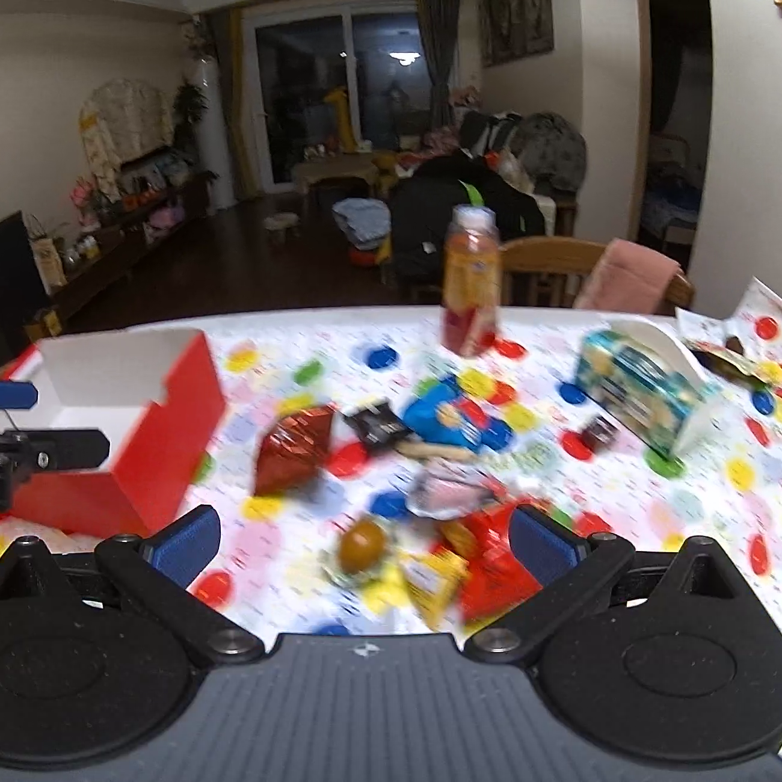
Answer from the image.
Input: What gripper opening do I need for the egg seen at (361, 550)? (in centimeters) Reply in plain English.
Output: Best guess: 4.6 cm.
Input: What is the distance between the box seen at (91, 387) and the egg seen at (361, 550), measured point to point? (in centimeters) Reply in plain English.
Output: 43.4 cm or so.
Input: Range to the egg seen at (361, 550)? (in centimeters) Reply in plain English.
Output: Estimated at 33.3 cm.
